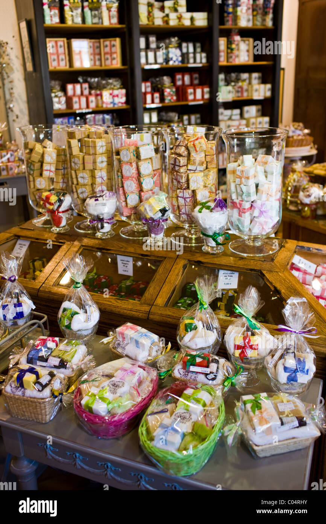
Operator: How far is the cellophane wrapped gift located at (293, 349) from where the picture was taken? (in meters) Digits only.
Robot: 1.511
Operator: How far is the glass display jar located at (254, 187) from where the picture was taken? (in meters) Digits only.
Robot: 1.719
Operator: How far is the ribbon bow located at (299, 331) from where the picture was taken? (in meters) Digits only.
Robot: 1.523
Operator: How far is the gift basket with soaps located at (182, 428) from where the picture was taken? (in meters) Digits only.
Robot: 1.361
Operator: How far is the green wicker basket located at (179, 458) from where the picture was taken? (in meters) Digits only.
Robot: 1.319
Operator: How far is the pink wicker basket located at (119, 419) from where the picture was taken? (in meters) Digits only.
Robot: 1.412
